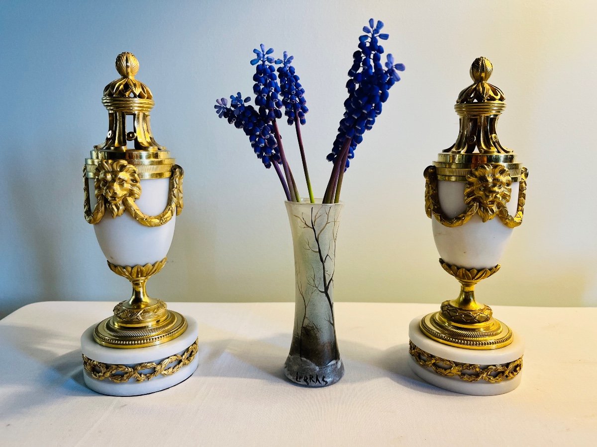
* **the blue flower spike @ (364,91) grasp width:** 2.2 cm
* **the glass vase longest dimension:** 10.7 cm
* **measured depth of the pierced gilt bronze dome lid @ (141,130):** 37.4 cm
